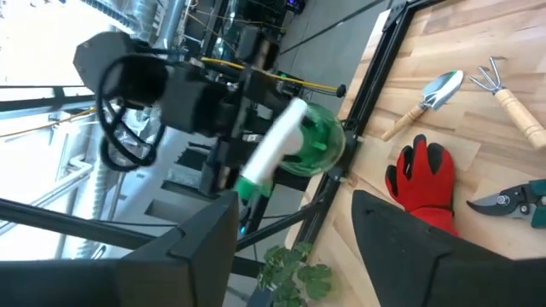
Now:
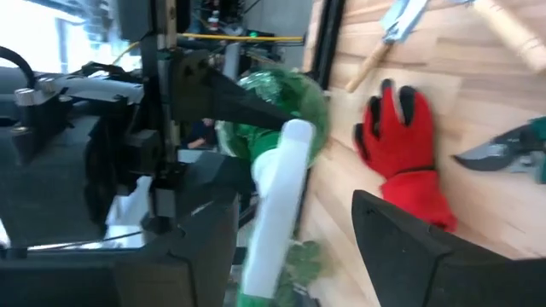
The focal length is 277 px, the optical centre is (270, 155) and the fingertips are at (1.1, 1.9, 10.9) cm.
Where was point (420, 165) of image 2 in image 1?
[439, 205]
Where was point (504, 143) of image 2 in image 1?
[507, 195]
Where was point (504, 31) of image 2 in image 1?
[515, 116]
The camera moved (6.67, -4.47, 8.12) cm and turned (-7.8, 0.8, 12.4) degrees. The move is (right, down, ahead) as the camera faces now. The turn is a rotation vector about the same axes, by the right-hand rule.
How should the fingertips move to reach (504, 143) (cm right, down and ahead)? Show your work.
In image 1: (507, 195)
Lens distortion: small
Without the rotation = (507, 195) rotated by (7.8, -0.8, -12.4) degrees = (500, 106)
Parallax in y = 106 − 143 = -37 px
Pixels from centre = 106 − 155 = -49 px
Depth = (focal length × move down − pixels from centre × move ahead) / parallax = (277 × (-4.47) − (-49) × 8.12) / (-37) = (-1238.19 − (-397.88)) / (-37) = -840.31 / (-37) = 22.7 cm
Right of the camera ≈ 19.5 cm
Down from the camera ≈ -1.0 cm
From the fingertips = (right, down, depth) − fingertips = (19.5, -1.0, 22.7) − (1.1, 1.9, 10.9) = (18.4, -2.9, 11.8) cm
Is that point where the fingertips would close? no
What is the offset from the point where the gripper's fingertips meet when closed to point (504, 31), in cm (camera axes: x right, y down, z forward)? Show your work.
In image 1: (515, 116)
Lens distortion: small
Without the rotation = (515, 116) rotated by (7.8, -0.8, -12.4) degrees = (500, 24)
Parallax in y = 24 − 31 = -7 px, too small to triangulate
Estimated depth ≈ 22.9 cm
Right of the camera ≈ 19.6 cm
Down from the camera ≈ -10.4 cm
From the fingertips = (right, down, depth) − fingertips = (19.6, -10.4, 22.9) − (1.1, 1.9, 10.9) = (18.5, -12.3, 12.0) cm
Is that point where the fingertips would close? no
